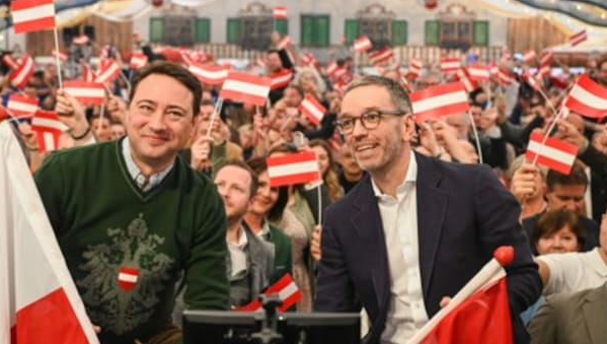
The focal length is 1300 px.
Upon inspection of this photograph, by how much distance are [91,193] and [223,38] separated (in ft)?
152

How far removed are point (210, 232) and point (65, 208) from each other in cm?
52

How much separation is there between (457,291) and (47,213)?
144cm

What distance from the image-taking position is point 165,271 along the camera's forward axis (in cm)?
459

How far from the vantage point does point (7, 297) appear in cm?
438

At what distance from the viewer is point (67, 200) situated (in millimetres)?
4554

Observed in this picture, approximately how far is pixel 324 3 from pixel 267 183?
43378 mm

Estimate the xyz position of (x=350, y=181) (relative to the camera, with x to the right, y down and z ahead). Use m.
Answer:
(0.34, 0.07, 9.62)

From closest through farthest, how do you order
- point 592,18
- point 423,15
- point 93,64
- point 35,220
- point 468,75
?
1. point 35,220
2. point 468,75
3. point 93,64
4. point 592,18
5. point 423,15

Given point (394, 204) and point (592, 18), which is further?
point (592, 18)

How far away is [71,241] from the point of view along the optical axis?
4.55m

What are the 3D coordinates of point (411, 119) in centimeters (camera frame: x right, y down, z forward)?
(38, -19, 462)

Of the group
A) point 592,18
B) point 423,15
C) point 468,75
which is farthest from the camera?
point 423,15

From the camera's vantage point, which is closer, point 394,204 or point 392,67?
point 394,204

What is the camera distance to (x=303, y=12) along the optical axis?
166ft

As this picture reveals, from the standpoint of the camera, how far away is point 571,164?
740 centimetres

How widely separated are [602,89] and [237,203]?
2.42 m

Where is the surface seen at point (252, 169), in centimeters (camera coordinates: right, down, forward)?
(-31, -1, 796)

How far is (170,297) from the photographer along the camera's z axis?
4.74 m

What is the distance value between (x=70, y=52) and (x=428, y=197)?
116 feet

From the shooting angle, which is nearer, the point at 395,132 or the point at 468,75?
the point at 395,132

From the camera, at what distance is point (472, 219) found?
4535 mm

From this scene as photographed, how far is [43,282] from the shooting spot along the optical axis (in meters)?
4.39
